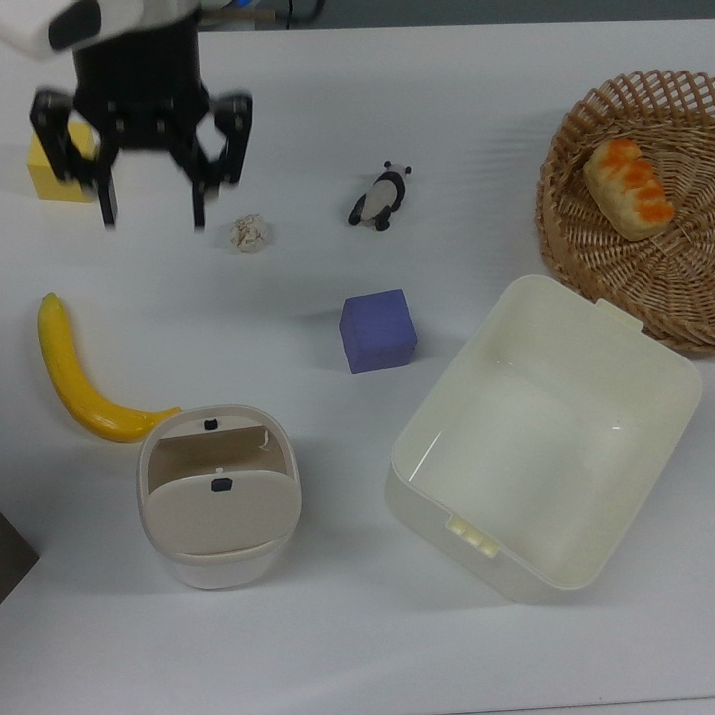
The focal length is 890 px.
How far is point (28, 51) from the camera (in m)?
0.438
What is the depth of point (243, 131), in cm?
56.0
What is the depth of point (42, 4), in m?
0.433
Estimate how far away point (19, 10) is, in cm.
43.4
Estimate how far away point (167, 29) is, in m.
0.492
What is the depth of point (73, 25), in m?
0.445
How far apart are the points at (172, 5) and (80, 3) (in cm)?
5.3
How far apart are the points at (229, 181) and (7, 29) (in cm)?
19.0
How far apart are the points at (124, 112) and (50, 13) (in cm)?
12.0
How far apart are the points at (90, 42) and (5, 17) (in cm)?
6.1
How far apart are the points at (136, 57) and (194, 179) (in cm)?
11.3
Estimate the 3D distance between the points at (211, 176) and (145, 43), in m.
0.125
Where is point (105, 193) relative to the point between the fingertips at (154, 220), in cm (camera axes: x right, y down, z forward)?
-2.9, -1.4, -3.4
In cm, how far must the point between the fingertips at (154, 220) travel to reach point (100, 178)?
5.9
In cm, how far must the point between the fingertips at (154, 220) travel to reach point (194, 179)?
6.1
